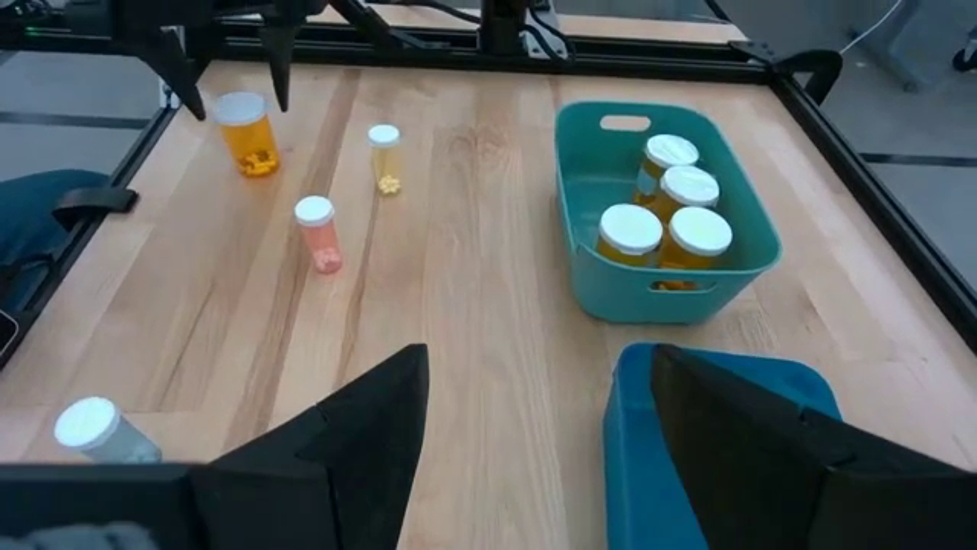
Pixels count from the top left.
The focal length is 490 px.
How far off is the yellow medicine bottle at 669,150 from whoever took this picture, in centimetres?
Depth: 42.3 centimetres.
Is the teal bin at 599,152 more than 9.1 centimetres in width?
Yes.
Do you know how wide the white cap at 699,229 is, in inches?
I'd estimate 1.7 inches.
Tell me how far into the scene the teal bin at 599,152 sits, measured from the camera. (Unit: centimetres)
Close to 48.1 centimetres.
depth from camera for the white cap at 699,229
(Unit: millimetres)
Roughly 362 millimetres.
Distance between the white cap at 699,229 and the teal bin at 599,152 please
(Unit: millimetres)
Looks like 155 millimetres.
